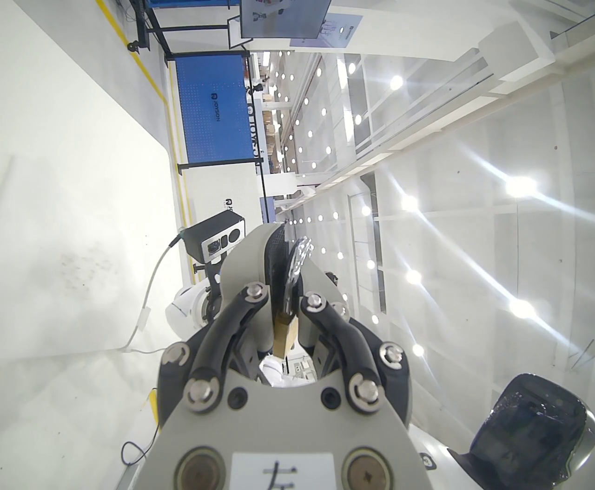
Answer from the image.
<question>Estimate the camera's range to the steel shackle at pixel (298,266).</question>
<answer>5.1 inches</answer>
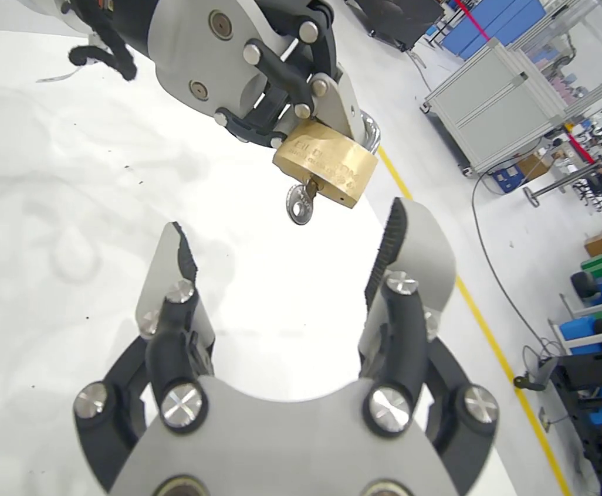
<question>Estimate the camera's range to the surface at (401,141).</question>
<answer>96.7 inches</answer>
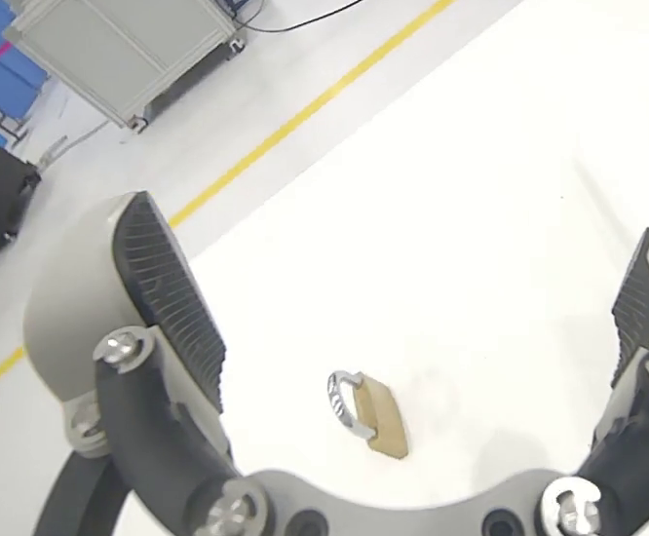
<question>Estimate the camera's range to the surface at (505,421).</question>
<answer>9.9 inches</answer>
